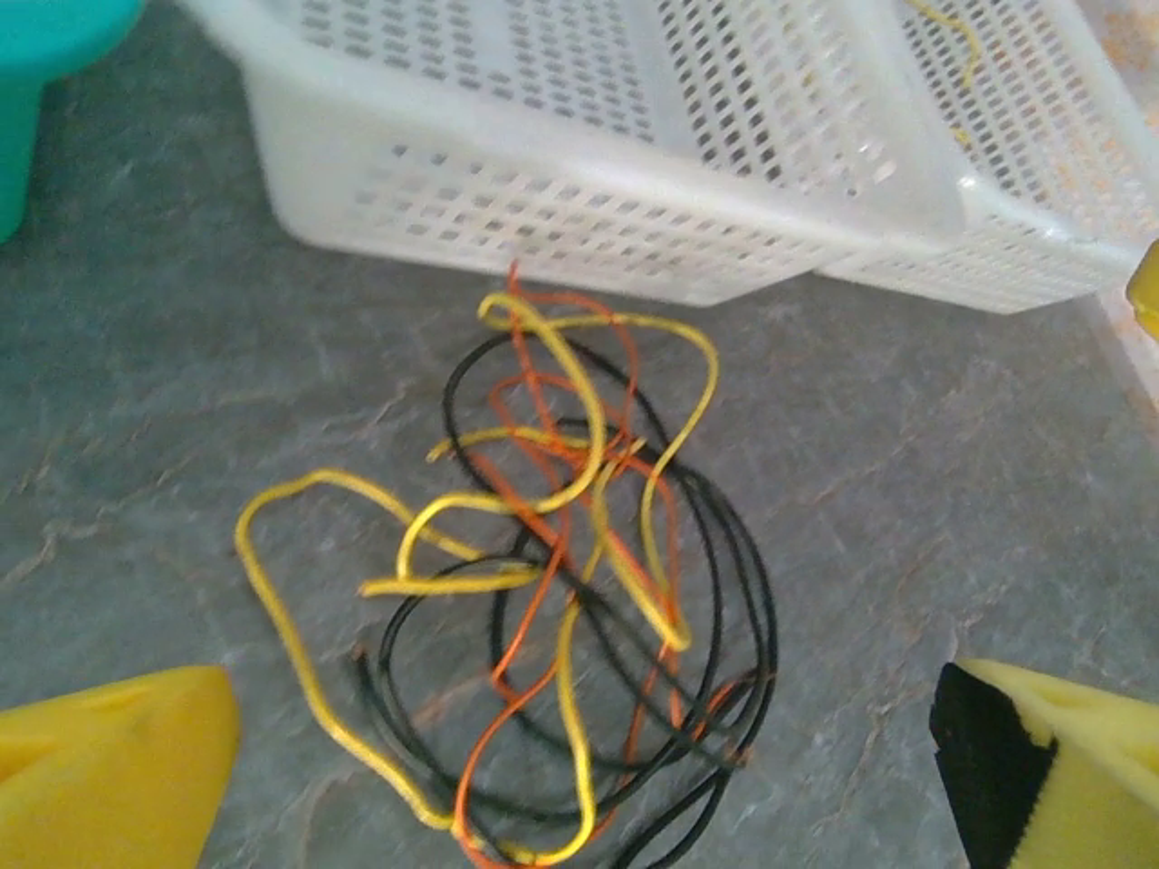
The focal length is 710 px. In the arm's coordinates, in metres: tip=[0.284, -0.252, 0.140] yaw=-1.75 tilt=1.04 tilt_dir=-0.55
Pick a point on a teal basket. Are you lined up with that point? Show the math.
Teal basket: at (49, 37)
Going straight down, the gripper lands at: (350, 752)
Error right in the image ~ -0.086 m
Error up in the image ~ 0.093 m
Image right, in the arm's axes = (cos(yaw), sin(yaw)) = (cos(-1.75), sin(-1.75)) = (-0.178, -0.984)
Image up, in the arm's axes = (-sin(yaw), cos(yaw)) = (0.984, -0.178)
Move = error right * image right + error up * image up = -0.086 * (-0.178, -0.984) + 0.093 * (0.984, -0.178) = (0.107, 0.068) m
Goal = tip + move = (0.284, -0.252) + (0.107, 0.068) = (0.391, -0.184) m
Length of the move = sqrt(0.107**2 + 0.068**2) = 0.127 m
Lined up (within 0.02 m)? 0.127 >= 0.02, so no
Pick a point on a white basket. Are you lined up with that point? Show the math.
White basket: at (783, 109)
Going straight down, the gripper lands at: (350, 752)
Error right in the image ~ 0.140 m
Error up in the image ~ 0.265 m
Image right, in the arm's axes = (cos(yaw), sin(yaw)) = (cos(-1.75), sin(-1.75)) = (-0.178, -0.984)
Image up, in the arm's axes = (-sin(yaw), cos(yaw)) = (0.984, -0.178)
Move = error right * image right + error up * image up = 0.140 * (-0.178, -0.984) + 0.265 * (0.984, -0.178) = (0.236, -0.185) m
Goal = tip + move = (0.284, -0.252) + (0.236, -0.185) = (0.520, -0.437) m
Length of the move = sqrt(0.236**2 + (-0.185)**2) = 0.300 m
Lined up (within 0.02 m)? 0.300 >= 0.02, so no
